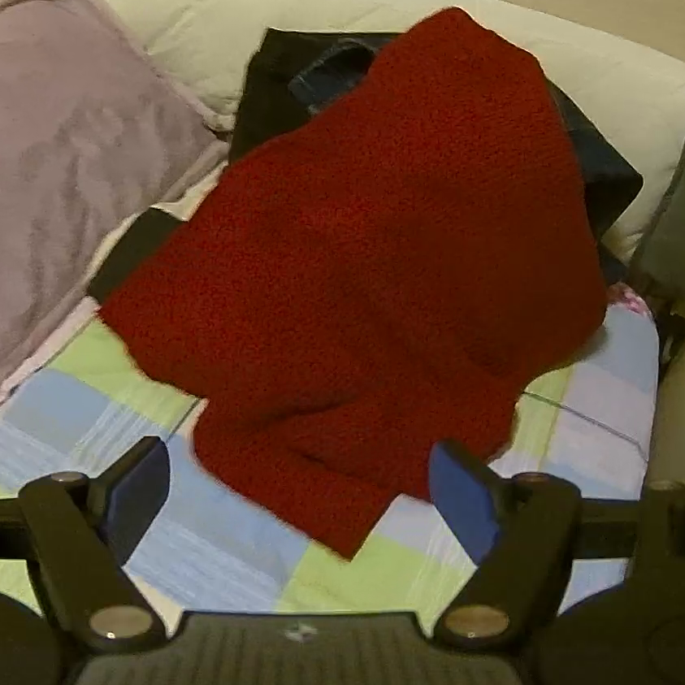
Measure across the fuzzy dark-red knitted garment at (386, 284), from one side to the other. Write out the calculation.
Actual size ≈ 39.6 cm
Edges: (272, 138), (508, 441)
Size in the image = √((508 - 272)² + (441 - 138)²) = 384 px
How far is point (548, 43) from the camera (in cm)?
70.2
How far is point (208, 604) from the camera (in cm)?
45.3
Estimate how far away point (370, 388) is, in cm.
55.9
